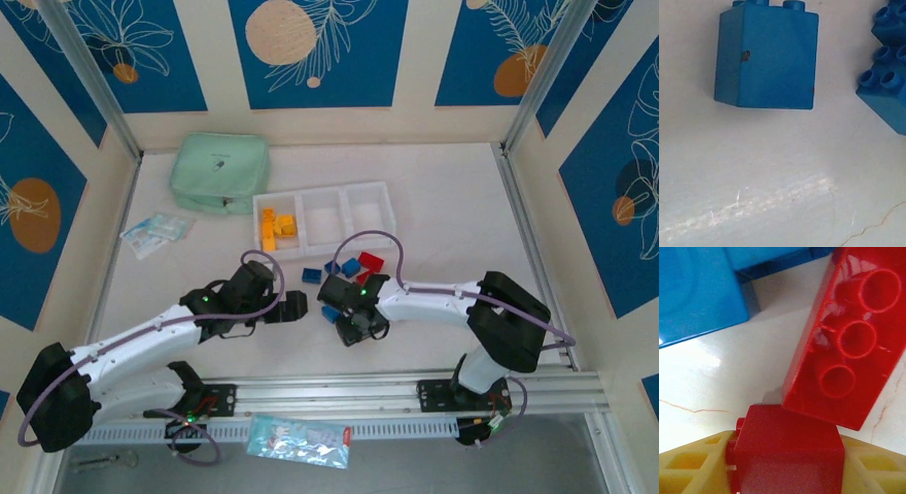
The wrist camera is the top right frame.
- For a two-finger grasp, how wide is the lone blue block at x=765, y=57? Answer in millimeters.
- It measures about 42 millimeters.
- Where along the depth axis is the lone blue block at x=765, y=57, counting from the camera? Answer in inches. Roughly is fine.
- Somewhere near 6 inches.
